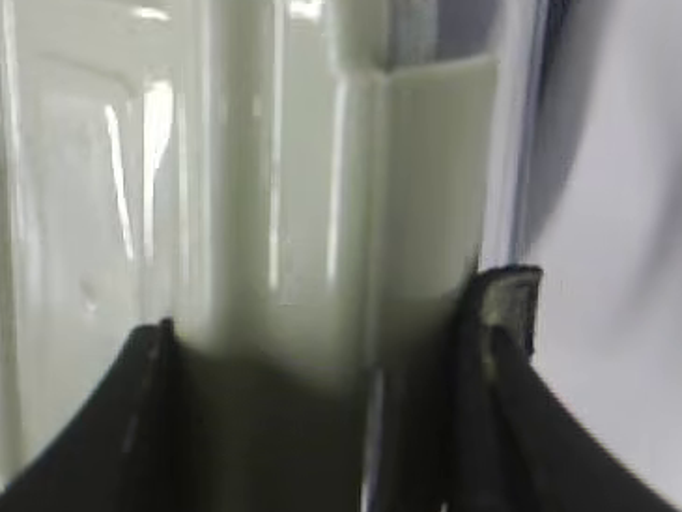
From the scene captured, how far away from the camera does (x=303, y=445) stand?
4.13 inches

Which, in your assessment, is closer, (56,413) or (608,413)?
(56,413)

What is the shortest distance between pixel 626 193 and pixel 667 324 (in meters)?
0.048

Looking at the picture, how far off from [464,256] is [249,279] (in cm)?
2.6

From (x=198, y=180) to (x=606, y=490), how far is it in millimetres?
53

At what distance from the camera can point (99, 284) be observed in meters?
0.137

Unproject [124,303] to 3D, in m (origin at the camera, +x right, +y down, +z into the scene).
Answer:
(-0.031, 0.007, 0.133)

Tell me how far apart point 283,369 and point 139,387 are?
0.053 ft

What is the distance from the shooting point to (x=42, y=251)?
14.9 centimetres

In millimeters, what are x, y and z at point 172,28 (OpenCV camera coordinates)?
(-20, -27, 107)

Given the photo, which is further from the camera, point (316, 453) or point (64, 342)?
point (64, 342)

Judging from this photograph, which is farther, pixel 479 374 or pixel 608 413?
pixel 608 413

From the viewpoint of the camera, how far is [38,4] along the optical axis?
0.133 meters

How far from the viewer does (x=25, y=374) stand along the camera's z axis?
0.163 meters

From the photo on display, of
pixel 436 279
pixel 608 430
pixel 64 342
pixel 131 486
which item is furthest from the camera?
pixel 608 430

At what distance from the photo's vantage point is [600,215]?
1.080 ft

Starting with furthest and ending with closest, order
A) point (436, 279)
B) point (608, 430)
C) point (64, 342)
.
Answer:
point (608, 430)
point (64, 342)
point (436, 279)

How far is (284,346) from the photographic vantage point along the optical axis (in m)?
0.102

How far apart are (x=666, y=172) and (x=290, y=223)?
0.791 ft

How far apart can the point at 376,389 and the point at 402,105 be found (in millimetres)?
31

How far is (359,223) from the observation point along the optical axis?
0.314 feet

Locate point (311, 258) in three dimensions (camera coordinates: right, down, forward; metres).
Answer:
(-0.003, 0.000, 0.098)

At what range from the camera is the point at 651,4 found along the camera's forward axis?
0.326 meters
